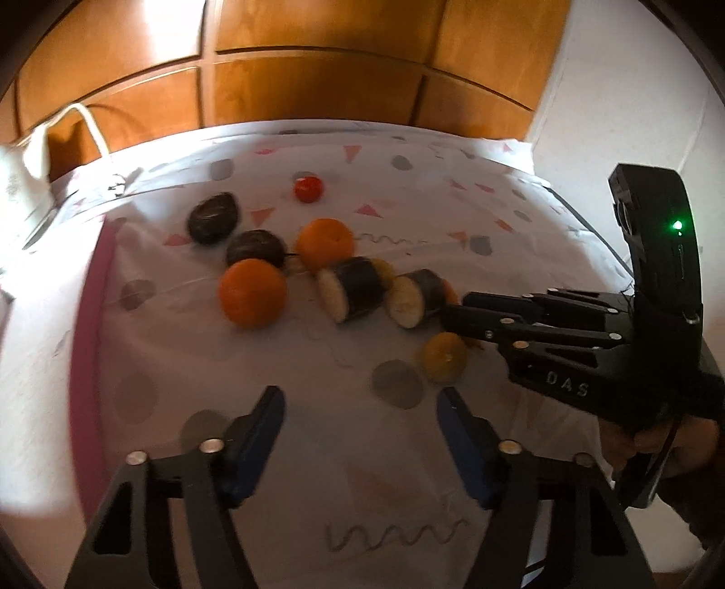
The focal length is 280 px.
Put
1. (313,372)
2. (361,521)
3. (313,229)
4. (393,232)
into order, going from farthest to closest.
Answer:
1. (393,232)
2. (313,229)
3. (313,372)
4. (361,521)

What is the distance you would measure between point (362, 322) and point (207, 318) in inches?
3.81

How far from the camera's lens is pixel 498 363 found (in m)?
0.168

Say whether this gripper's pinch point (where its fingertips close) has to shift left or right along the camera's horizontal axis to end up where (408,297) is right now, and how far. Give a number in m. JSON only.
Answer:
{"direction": "right", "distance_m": 0.029}

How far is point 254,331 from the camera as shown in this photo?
15.3 centimetres

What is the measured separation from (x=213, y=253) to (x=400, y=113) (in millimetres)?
456

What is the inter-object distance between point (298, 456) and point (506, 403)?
0.410ft

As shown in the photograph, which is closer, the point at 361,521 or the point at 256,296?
the point at 361,521

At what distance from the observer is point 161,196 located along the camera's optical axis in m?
0.212

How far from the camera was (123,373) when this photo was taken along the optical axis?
0.116 metres

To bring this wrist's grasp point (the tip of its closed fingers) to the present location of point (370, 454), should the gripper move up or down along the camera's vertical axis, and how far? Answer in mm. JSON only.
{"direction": "down", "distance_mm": 32}

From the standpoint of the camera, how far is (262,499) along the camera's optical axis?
0.098 meters

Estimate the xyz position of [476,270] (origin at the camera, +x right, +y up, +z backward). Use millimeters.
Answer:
(104, 41, -231)

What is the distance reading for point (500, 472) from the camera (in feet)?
0.208

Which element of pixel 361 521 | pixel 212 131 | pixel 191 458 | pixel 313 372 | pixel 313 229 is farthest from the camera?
pixel 212 131

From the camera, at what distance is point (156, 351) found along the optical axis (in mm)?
129

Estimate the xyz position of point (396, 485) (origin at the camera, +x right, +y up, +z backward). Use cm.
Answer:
(1.7, -8.0, -11.3)

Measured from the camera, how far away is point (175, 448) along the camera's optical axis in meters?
0.102

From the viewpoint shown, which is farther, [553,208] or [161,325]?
[553,208]

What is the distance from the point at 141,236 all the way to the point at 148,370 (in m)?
0.140

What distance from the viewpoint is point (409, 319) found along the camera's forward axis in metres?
0.167

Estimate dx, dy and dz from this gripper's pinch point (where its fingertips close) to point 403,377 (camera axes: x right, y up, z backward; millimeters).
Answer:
(25, 0, -22)

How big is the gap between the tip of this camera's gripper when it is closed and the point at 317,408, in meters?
0.024

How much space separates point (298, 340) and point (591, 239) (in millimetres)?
547

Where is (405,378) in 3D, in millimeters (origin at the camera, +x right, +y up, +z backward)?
(25, -35, -152)

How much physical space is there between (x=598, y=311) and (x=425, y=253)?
149 millimetres

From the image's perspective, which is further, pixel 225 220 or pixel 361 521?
pixel 225 220
